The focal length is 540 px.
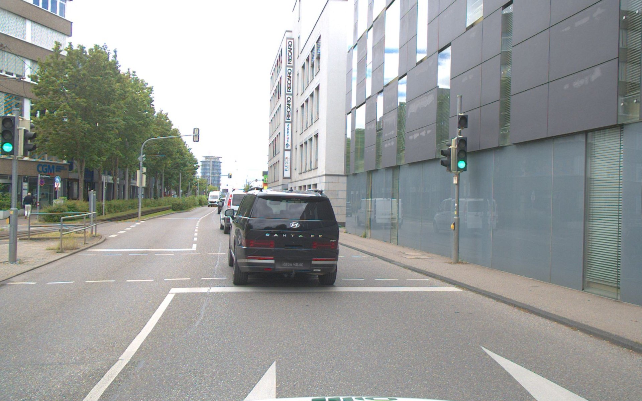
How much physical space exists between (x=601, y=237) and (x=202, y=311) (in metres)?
7.03

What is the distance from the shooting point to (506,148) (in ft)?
42.1

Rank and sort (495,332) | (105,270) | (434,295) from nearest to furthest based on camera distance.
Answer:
(495,332) < (434,295) < (105,270)

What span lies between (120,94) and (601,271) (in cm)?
3974

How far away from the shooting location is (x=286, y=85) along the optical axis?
54658 millimetres

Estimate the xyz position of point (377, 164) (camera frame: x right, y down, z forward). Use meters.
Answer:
(2.24, -1.38, 23.87)

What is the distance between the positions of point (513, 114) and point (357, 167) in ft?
50.3

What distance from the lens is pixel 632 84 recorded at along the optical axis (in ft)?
29.3

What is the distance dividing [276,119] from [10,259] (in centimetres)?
6312

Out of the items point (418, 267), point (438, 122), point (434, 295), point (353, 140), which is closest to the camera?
point (434, 295)

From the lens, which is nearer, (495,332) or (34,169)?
(495,332)

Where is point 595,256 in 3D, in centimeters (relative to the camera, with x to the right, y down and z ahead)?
(490, 104, 984)

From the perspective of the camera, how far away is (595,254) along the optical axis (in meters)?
9.86

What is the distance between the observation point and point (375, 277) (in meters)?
11.7

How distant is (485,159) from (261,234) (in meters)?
7.57

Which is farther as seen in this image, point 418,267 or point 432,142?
point 432,142

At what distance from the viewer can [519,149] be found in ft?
40.7

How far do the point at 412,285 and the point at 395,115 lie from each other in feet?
38.4

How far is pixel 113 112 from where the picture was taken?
45.5 m

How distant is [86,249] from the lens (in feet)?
53.6

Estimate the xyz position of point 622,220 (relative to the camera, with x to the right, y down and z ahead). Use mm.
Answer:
(5017, 381, 9151)

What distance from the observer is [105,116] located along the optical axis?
40.7 metres

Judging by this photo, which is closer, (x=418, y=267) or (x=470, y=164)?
(x=418, y=267)
